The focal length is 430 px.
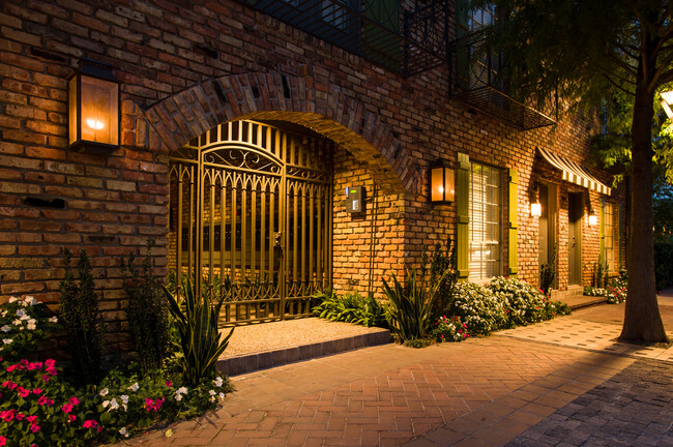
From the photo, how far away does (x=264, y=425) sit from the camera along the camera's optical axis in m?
2.85

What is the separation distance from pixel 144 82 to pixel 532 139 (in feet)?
24.4

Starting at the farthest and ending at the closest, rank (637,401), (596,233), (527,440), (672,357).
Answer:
(596,233) → (672,357) → (637,401) → (527,440)

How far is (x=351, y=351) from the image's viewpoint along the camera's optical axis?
191 inches

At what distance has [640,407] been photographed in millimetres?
3277

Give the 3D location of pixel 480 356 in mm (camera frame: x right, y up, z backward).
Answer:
(1595, -1469, -4750)

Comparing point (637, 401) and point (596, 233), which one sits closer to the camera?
point (637, 401)

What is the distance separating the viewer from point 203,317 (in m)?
3.39

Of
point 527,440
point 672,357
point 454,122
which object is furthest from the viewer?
point 454,122

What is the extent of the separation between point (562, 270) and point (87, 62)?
9764 millimetres

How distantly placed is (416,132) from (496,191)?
8.59ft

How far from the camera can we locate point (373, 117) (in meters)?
5.35

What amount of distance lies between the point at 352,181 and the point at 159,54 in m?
3.28

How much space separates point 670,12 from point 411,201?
3507 millimetres

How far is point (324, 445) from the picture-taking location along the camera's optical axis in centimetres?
261

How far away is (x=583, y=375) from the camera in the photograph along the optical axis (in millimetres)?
4117

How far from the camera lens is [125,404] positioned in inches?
106

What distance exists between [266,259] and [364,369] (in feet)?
7.56

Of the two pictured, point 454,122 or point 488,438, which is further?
point 454,122

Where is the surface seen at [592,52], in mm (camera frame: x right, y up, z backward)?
(2895, 1936, -4859)

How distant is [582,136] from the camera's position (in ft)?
34.3

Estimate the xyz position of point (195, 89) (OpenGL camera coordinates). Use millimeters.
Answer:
(-1249, 1185, -3801)

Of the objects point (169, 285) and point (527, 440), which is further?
point (169, 285)
